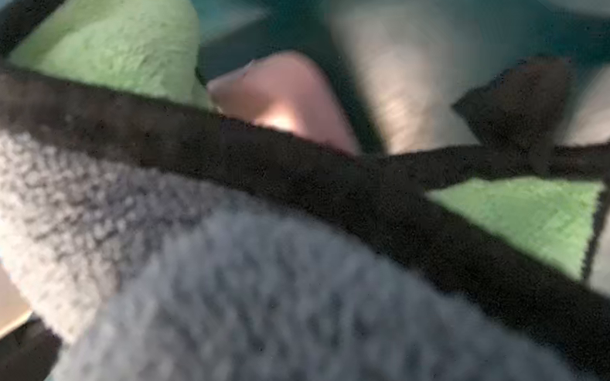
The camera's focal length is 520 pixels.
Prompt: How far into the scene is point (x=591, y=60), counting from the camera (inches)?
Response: Roughly 6.2 inches

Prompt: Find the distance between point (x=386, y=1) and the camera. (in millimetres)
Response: Roughly 167 millimetres

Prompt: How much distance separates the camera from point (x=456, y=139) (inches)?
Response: Roughly 7.2 inches

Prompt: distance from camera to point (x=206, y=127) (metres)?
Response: Roughly 0.066 metres

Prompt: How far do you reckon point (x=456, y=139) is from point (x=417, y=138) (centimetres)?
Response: Roughly 1.2 centimetres

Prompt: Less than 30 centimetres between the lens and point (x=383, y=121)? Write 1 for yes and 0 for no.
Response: 1

